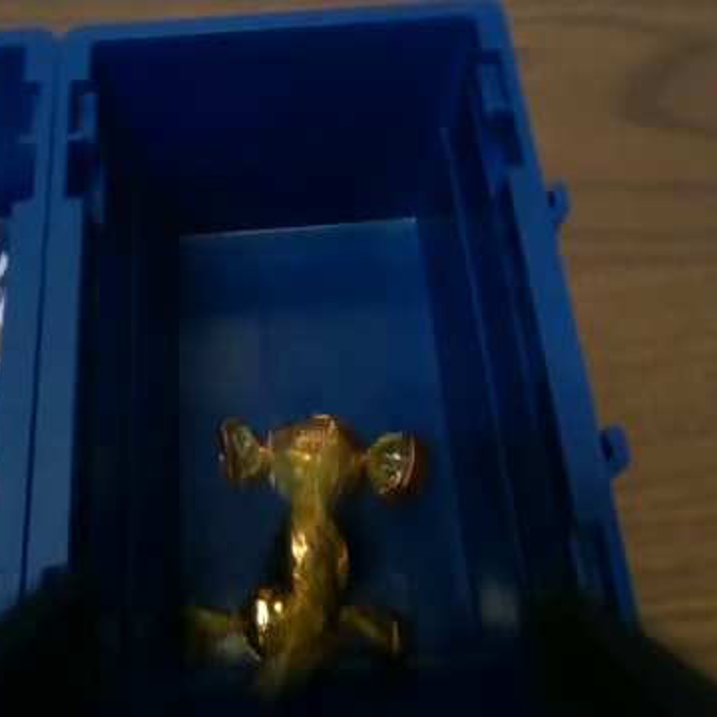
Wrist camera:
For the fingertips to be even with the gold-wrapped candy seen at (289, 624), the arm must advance 34 mm.
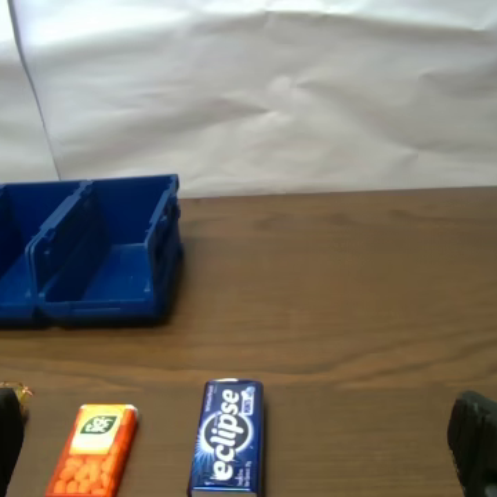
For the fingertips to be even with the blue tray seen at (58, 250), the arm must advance 269 mm.
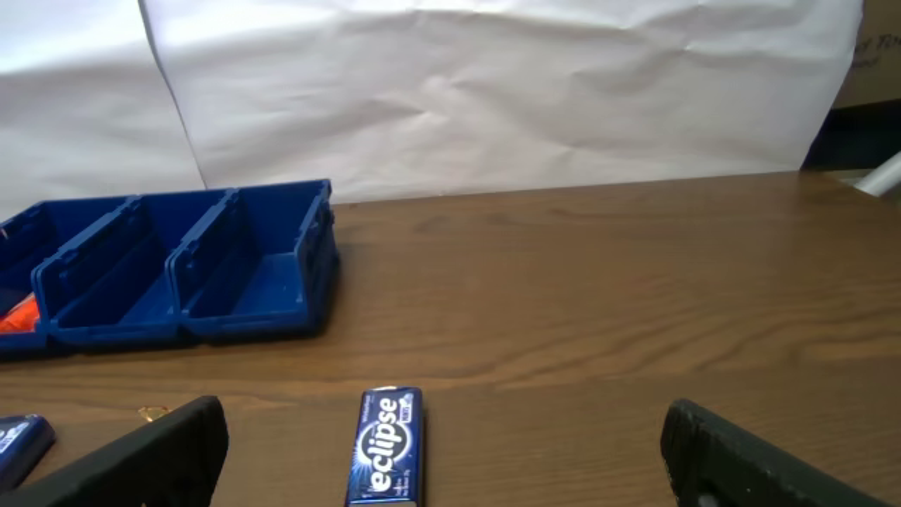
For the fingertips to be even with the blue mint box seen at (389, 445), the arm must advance 105 mm.
